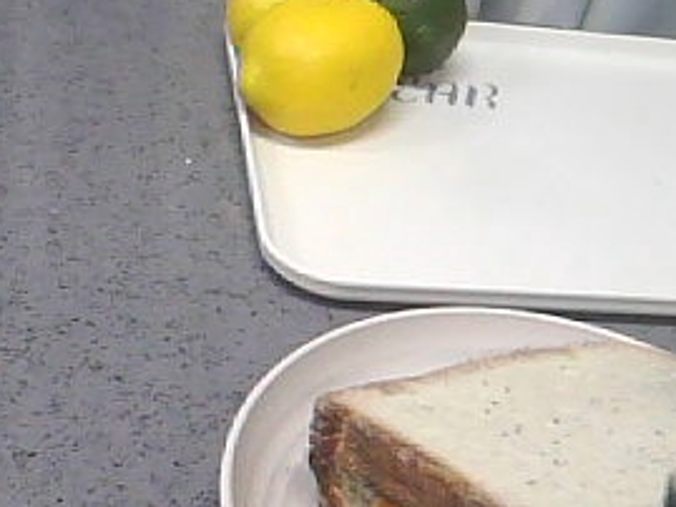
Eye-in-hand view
Under 10 inches from the camera, the tray @ (x=616, y=197)? Answer yes or no.
no
Depth-wise, the surface at (x=239, y=272) or the surface at (x=56, y=402): which comes first? Use a full sentence.
Of the surface at (x=239, y=272) and the surface at (x=56, y=402), nearest the camera position is the surface at (x=56, y=402).
depth check: the surface at (x=252, y=179) vs the surface at (x=508, y=342), which is farther
Use a full sentence.
Of the surface at (x=252, y=179) and the surface at (x=508, y=342), the one farther from the camera is the surface at (x=252, y=179).
Depth reading at the surface at (x=609, y=478), in inches? Use a full sentence.
The image puts the surface at (x=609, y=478) at a depth of 12.9 inches.
